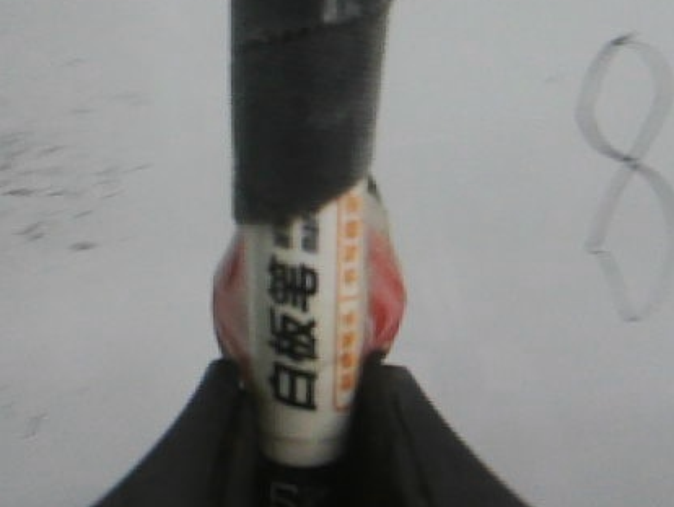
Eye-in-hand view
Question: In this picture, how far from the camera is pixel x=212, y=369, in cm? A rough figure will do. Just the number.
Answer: 11

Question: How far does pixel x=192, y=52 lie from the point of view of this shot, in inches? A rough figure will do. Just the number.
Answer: 12

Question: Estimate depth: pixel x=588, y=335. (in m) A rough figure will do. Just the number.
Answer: 0.38

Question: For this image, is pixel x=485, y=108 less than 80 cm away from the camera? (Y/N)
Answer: Y

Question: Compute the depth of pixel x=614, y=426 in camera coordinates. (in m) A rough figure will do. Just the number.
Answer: 0.41

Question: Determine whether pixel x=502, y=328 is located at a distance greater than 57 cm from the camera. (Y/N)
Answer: N

